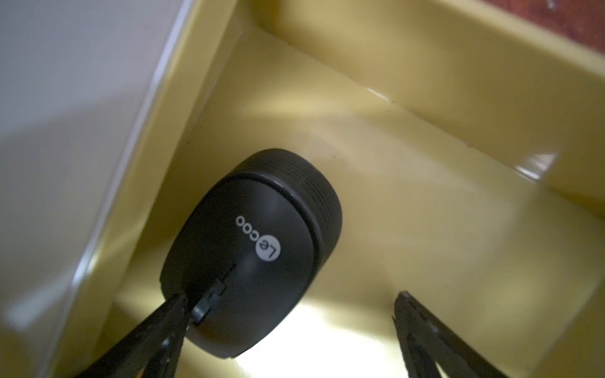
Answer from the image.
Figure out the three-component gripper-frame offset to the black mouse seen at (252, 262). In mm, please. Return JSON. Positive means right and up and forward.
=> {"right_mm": -18, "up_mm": 21, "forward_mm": 4}
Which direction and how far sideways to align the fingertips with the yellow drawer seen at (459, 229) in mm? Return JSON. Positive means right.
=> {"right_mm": 77}
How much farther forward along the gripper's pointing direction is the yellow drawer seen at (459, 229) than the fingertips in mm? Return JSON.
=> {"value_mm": 19}
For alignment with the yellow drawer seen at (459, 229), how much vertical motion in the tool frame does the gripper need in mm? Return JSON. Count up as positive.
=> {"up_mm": 26}
